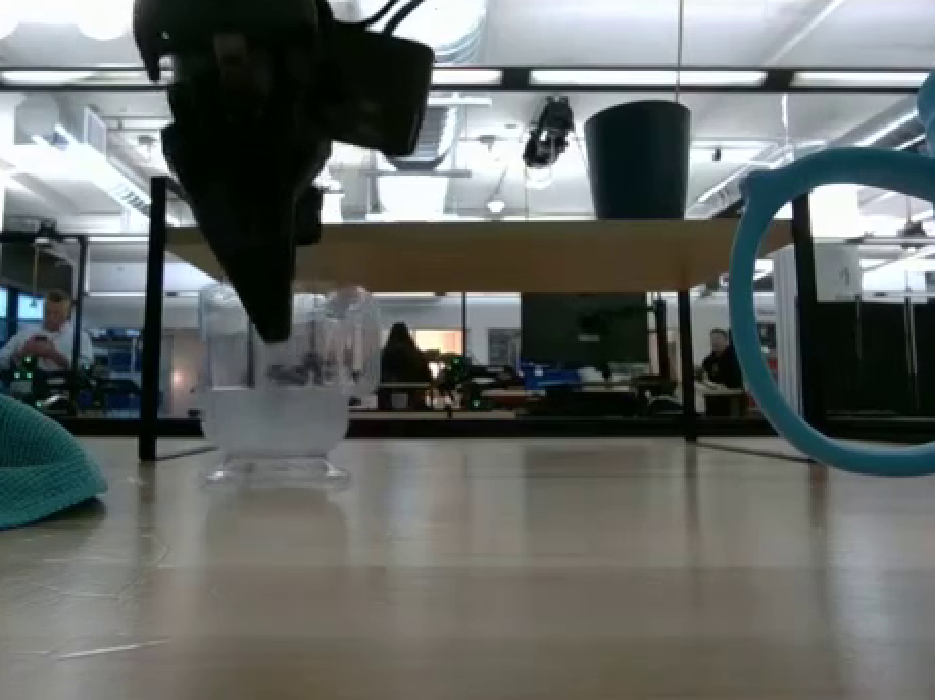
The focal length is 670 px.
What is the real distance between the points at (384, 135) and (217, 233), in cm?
9.9
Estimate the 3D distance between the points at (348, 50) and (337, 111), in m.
0.029
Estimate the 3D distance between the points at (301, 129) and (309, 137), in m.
0.004
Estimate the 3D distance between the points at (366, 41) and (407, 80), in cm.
2.4
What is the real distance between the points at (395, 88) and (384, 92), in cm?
0.6
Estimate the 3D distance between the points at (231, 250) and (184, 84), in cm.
6.9
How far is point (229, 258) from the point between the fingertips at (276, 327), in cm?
3.3
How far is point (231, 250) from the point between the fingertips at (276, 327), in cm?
3.5
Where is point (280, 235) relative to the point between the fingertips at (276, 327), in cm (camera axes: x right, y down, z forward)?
0.3, -3.6, -0.6
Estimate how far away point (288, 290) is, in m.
0.263
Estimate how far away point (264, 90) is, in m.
0.265
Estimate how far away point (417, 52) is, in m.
0.283
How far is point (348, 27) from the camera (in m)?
0.281
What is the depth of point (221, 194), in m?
0.257
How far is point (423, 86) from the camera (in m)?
0.282
